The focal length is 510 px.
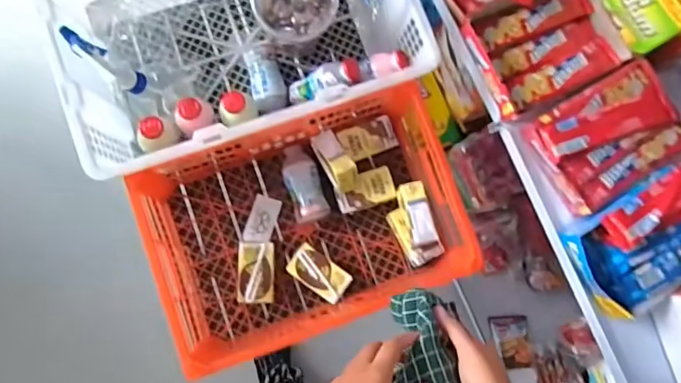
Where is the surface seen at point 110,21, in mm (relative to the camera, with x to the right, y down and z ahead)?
(-352, -259, 782)

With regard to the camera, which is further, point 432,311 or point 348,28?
point 348,28

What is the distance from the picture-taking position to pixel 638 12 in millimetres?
682

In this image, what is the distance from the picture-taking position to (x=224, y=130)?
25.24 inches

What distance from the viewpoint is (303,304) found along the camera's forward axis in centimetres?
77.4

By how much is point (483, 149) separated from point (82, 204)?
1239mm

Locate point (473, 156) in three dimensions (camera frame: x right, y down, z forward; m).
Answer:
(0.258, -0.068, 0.992)

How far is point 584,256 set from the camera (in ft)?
2.25

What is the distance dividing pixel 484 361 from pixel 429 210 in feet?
0.95

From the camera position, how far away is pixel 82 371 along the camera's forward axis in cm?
147.8

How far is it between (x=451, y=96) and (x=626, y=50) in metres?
0.33

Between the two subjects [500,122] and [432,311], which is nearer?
[432,311]

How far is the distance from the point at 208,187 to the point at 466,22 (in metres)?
0.45

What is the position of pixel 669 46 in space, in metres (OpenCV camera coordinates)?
(0.508, -0.224, 0.788)

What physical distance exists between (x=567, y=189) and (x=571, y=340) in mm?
436

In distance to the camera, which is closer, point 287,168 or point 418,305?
point 418,305

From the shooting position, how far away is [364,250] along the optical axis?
2.603 ft

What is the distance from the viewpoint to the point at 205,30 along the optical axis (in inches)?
32.24

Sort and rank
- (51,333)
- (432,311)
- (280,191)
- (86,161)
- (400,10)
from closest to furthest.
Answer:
(432,311) < (86,161) < (400,10) < (280,191) < (51,333)

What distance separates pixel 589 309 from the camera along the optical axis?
713mm

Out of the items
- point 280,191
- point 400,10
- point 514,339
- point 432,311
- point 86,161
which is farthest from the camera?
point 514,339

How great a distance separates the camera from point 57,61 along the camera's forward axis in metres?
0.63

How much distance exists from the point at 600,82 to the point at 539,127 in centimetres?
12.0
